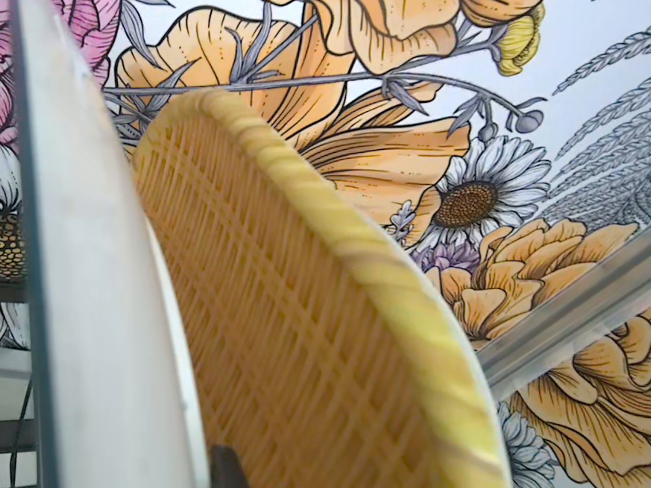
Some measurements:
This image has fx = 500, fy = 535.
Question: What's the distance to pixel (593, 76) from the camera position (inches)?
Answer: Somewhere near 16.8 in.

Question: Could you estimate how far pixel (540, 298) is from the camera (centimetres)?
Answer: Roughly 64.0 cm.

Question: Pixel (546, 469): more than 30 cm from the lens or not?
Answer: yes

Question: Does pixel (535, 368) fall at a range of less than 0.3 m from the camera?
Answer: no

